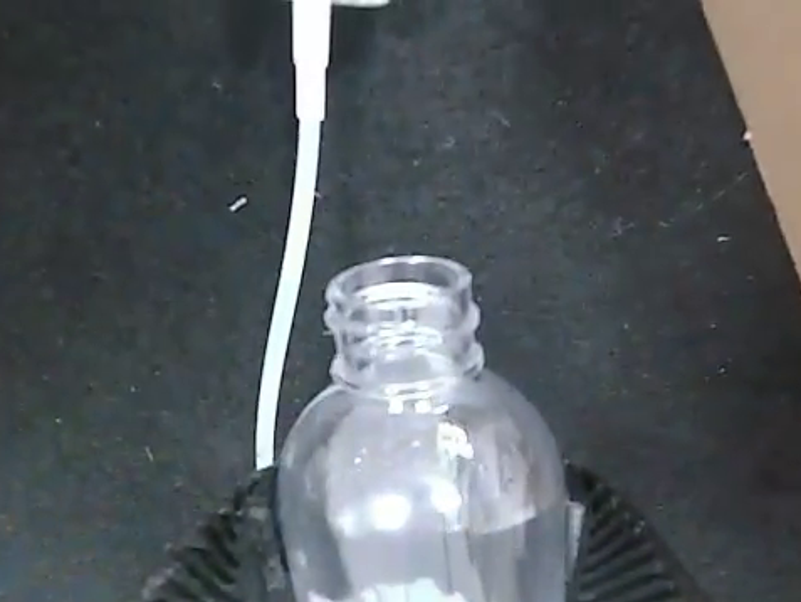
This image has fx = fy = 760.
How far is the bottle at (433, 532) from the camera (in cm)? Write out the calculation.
True size ≈ 4.5 cm
Edge pixels: (282, 532), (566, 532)
Size in the image = 566 − 282 = 284 px
Depth = focal length × true size ÷ size in the image = 760 × 4.5 ÷ 284 = 12.0 cm
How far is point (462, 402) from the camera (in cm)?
11.5
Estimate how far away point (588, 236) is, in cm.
13.8
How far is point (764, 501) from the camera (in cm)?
16.1
